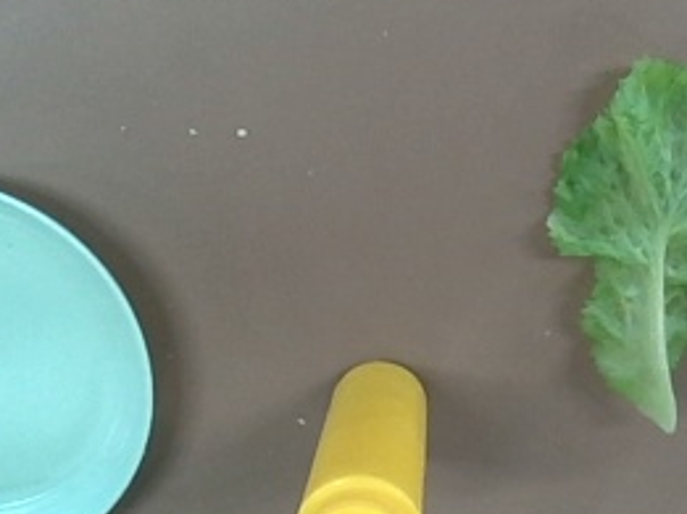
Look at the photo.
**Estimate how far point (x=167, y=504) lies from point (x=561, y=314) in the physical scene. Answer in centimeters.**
around 22.6cm

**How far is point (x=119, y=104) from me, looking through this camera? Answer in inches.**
around 19.3in

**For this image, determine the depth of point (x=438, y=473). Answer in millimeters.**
around 524mm

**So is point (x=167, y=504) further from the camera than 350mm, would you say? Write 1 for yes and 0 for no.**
1

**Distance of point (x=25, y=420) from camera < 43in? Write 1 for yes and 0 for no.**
1

